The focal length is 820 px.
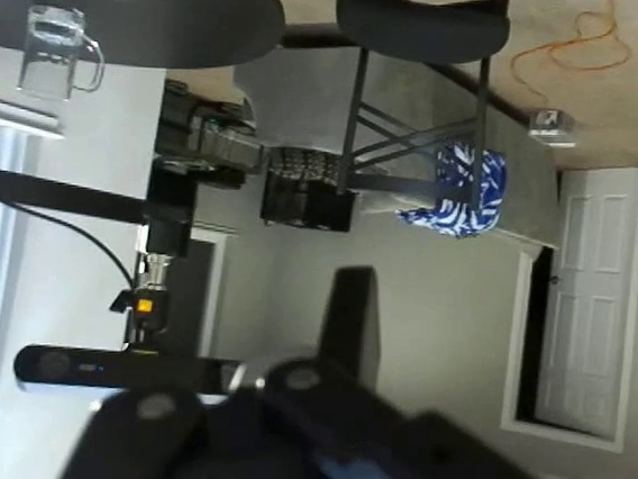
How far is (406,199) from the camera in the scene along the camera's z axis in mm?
3135

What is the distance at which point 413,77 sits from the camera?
3409mm

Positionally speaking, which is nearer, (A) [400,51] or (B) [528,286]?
(A) [400,51]

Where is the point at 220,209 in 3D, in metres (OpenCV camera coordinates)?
(-0.693, -0.219, 6.169)

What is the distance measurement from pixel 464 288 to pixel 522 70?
86.28 inches

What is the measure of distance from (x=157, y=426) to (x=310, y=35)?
382.7 centimetres

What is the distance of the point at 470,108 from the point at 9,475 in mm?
2289

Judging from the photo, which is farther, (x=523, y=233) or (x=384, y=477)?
(x=523, y=233)

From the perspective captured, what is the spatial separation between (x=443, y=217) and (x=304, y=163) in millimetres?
1227

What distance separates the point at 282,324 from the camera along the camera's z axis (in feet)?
20.299

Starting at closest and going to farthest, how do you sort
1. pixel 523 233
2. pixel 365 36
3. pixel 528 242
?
pixel 365 36 < pixel 523 233 < pixel 528 242

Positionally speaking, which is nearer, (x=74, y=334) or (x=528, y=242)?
(x=74, y=334)

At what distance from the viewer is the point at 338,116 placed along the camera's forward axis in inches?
129.41

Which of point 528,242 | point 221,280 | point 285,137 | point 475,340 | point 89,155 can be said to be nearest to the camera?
point 89,155

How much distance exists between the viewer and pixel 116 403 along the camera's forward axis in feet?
0.371

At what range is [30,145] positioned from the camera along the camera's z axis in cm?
298.5

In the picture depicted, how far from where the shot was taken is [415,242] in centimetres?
591.0

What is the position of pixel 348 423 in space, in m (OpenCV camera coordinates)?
(0.004, 0.023, 0.106)

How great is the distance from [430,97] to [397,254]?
8.680 ft

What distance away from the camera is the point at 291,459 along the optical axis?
0.115 meters

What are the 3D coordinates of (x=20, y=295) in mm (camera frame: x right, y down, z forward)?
(-999, 188, 3016)

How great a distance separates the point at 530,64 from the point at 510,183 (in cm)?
105.8

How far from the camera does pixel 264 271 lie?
6208mm
